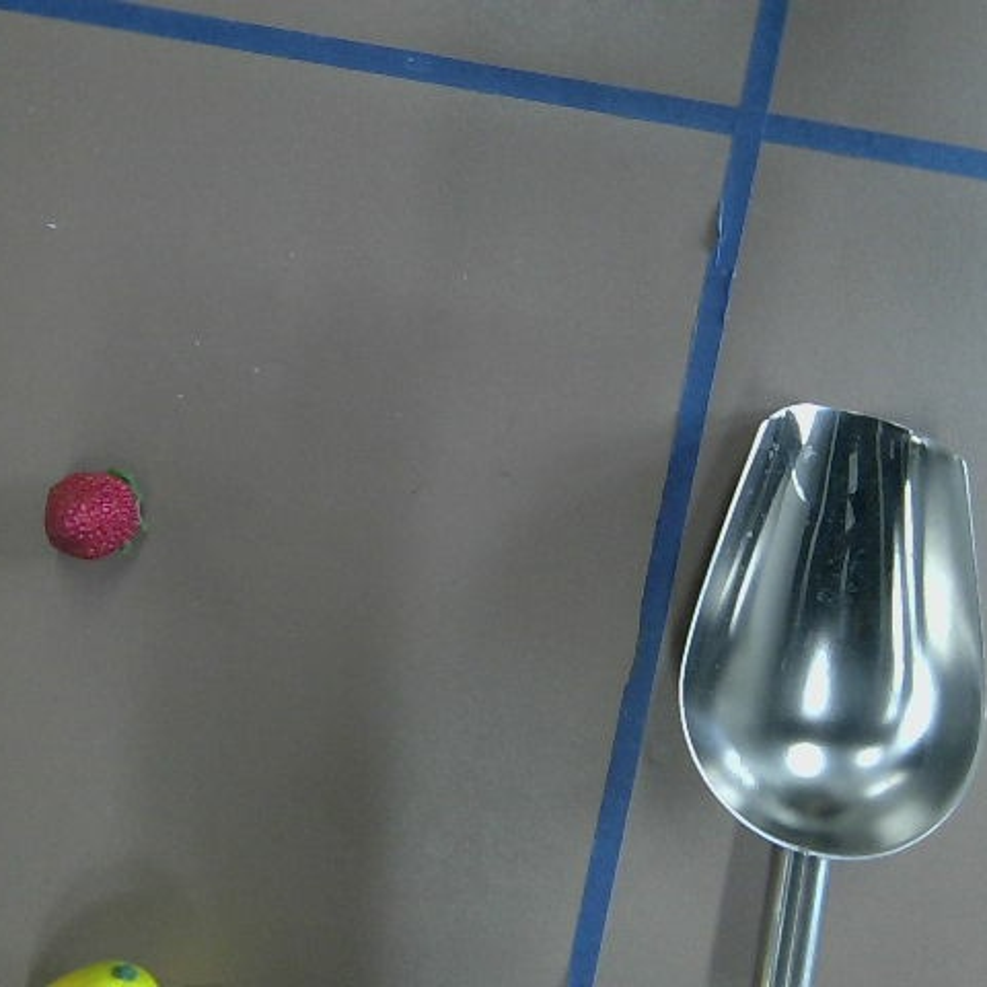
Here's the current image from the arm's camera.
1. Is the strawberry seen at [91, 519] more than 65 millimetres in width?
No.
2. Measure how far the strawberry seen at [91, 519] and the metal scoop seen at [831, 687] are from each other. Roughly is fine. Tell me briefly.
Estimated: 258 millimetres.
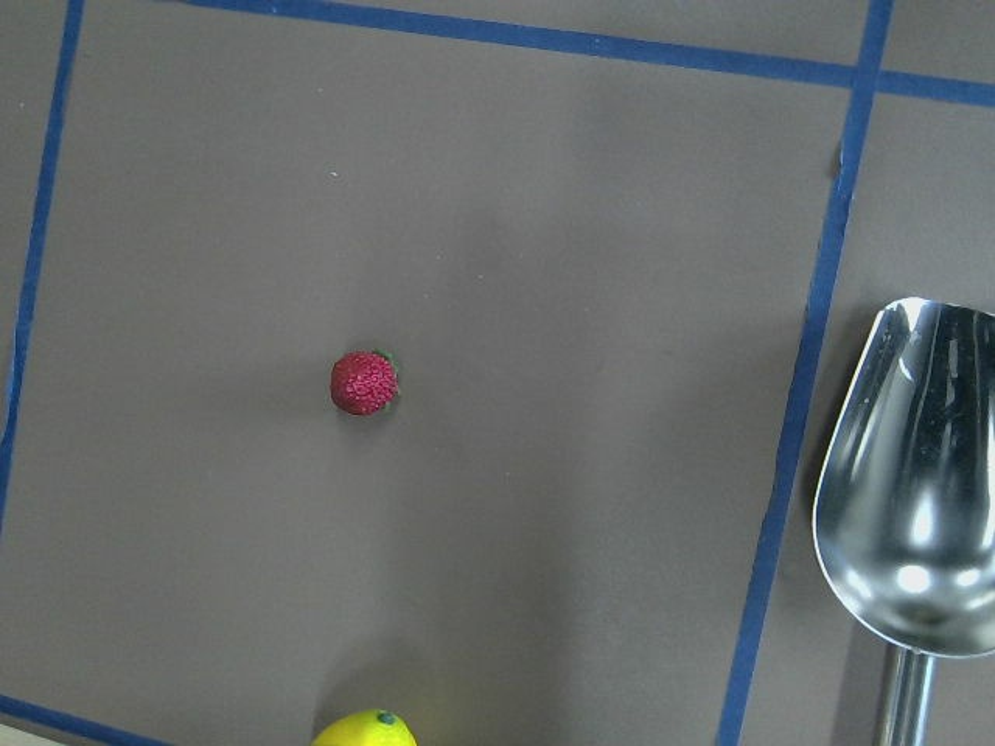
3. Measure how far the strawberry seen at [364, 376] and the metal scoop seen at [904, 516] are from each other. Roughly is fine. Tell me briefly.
Estimated: 246 millimetres.
